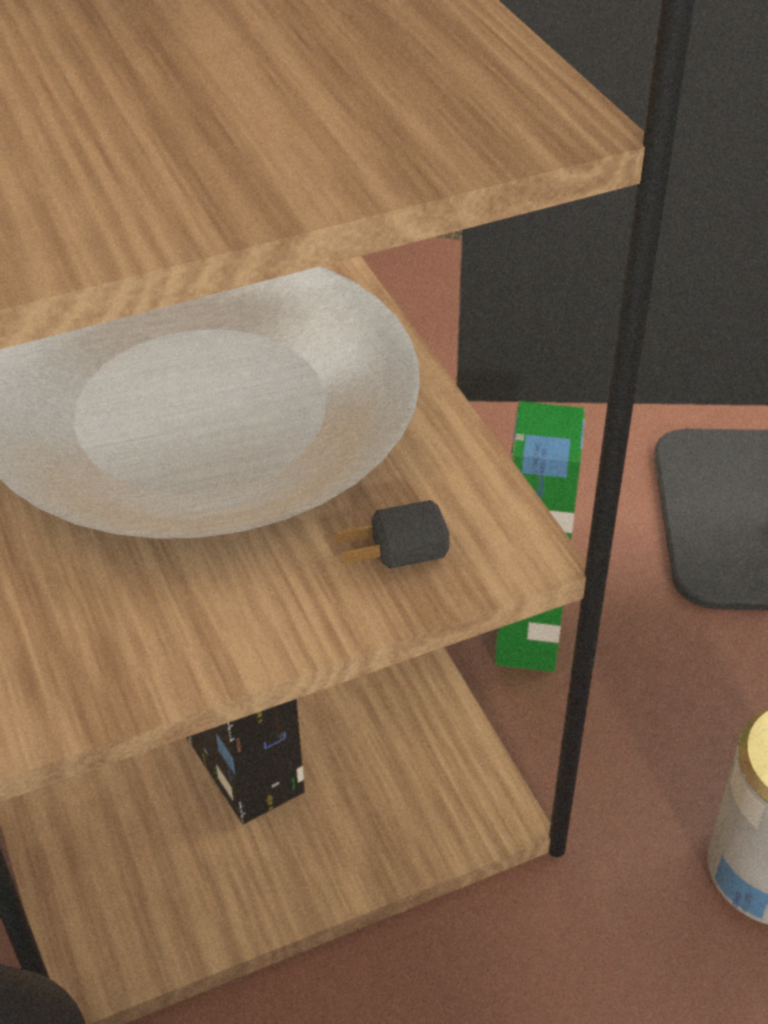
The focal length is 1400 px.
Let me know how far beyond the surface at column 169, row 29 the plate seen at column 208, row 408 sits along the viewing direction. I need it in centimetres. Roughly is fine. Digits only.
17
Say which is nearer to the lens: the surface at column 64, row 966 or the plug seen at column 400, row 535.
plug seen at column 400, row 535
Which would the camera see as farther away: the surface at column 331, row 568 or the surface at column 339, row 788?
surface at column 339, row 788
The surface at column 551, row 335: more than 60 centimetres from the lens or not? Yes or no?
Yes
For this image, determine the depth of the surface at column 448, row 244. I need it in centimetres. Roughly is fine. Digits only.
121
